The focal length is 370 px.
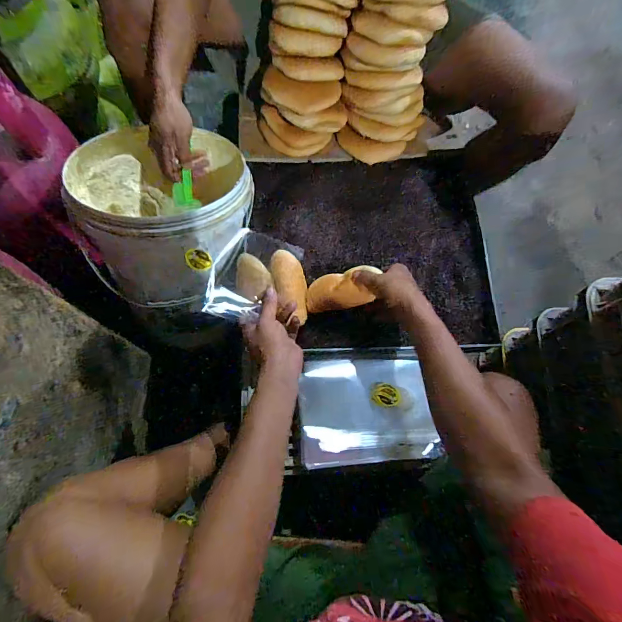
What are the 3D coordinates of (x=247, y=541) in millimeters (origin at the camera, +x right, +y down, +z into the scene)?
(-65, 236, 379)

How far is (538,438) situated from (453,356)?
25.8 cm

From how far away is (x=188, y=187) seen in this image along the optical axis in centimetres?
63.3

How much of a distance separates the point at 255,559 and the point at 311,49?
765mm

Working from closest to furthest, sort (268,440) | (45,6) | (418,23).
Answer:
(268,440) → (418,23) → (45,6)

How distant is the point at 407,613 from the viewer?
0.39 meters

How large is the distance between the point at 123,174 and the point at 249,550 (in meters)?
0.67

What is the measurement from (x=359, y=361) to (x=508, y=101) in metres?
0.53

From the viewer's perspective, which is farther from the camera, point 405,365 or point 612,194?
point 612,194

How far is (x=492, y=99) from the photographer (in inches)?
26.87

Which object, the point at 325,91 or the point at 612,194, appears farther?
the point at 612,194

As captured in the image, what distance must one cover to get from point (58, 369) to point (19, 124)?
0.39 metres

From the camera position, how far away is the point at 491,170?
73.4cm

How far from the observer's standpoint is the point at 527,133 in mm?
656

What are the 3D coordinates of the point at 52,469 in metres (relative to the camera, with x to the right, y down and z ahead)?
(-0.325, 0.199, 0.465)

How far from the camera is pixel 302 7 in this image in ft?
2.03

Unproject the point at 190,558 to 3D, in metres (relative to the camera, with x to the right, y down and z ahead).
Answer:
(-0.117, 0.242, 0.361)

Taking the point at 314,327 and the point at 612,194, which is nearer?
the point at 314,327

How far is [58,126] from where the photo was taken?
0.65 m

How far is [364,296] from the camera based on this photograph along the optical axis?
61.7cm

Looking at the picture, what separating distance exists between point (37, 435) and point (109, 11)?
0.67m

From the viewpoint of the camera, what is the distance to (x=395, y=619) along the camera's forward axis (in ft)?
1.21

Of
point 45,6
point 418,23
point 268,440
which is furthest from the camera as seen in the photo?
point 45,6
